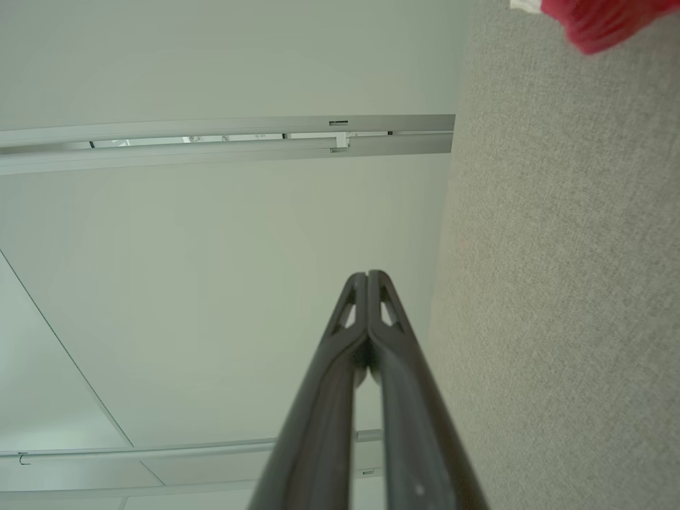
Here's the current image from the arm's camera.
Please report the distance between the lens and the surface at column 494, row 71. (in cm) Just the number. 25.8
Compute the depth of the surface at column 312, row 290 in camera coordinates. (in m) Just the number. 0.854
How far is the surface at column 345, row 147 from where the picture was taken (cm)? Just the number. 67.7
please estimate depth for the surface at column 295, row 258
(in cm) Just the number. 80.5
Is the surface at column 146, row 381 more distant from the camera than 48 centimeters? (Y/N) Y.
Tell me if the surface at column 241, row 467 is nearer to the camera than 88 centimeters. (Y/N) N.
